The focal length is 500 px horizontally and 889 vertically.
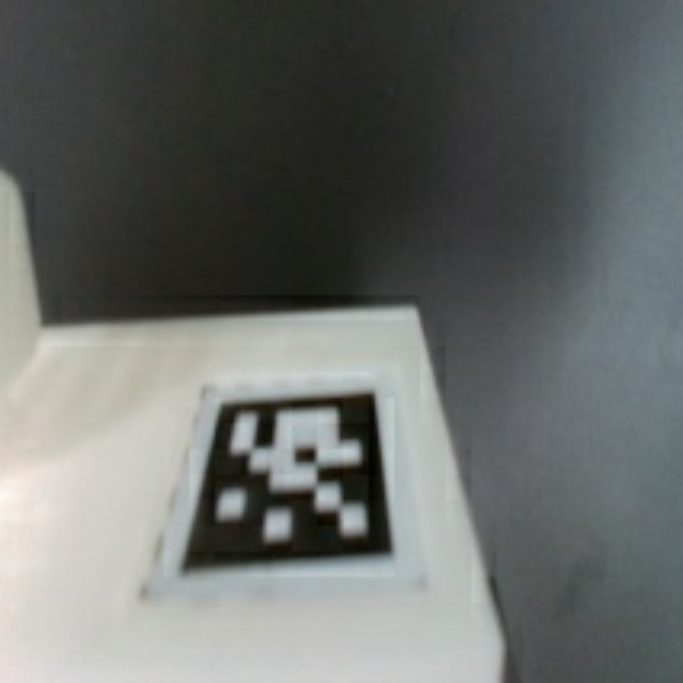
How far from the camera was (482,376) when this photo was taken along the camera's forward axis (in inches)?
4.44

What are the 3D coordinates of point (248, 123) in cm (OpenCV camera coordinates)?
(-1.9, -2.5, 10.2)

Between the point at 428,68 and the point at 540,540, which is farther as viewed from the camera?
the point at 540,540

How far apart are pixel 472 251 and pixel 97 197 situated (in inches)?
3.09

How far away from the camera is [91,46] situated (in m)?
0.100

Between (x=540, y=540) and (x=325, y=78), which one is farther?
(x=540, y=540)

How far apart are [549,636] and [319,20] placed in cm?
9.9

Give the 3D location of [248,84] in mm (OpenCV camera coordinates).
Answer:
(-18, -29, 101)

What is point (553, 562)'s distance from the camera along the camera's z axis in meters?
0.122

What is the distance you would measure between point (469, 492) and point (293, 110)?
0.063 meters

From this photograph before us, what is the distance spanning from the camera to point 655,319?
0.361ft

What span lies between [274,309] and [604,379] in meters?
0.074

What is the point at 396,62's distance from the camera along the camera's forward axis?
0.329ft

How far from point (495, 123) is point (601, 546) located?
0.210 feet

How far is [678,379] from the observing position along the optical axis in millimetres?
113

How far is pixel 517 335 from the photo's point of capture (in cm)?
11.1

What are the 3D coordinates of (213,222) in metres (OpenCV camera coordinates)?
(-0.027, -0.014, 0.106)

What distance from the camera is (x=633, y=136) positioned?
0.103 m

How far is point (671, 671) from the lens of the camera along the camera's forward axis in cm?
12.8
